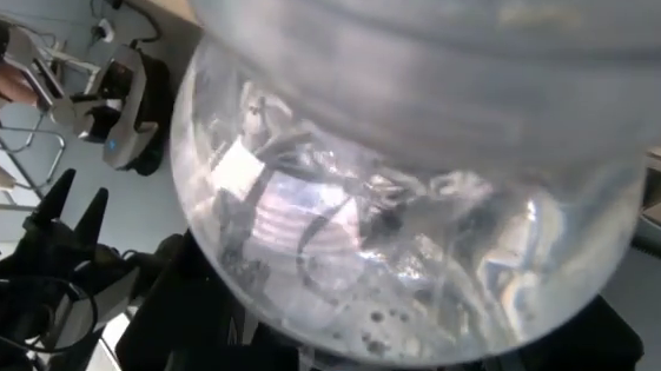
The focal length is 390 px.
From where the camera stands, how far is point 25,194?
96.53 inches

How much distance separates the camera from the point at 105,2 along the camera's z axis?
225.6 cm

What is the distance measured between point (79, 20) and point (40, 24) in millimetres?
323

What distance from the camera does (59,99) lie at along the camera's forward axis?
1564 millimetres

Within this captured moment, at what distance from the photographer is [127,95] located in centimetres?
172.6

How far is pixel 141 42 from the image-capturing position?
2095 millimetres

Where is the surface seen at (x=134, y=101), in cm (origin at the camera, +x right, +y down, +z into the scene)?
(-89.3, -38.2, 169.8)

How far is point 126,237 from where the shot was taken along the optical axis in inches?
77.48

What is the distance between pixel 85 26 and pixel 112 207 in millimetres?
1189

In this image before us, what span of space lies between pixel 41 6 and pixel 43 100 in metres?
1.37

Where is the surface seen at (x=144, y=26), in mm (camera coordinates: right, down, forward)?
(-1062, -908, 2114)

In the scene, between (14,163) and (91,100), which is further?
(14,163)

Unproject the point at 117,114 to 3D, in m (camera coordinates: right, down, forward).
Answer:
(-1.011, -0.336, 1.759)

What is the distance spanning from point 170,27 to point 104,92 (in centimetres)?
50.8

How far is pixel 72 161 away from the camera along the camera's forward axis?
2295 millimetres

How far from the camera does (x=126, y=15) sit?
86.91 inches

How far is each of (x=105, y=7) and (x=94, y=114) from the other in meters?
0.93

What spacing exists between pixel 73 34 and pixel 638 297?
297.5 cm

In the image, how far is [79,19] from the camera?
2301mm
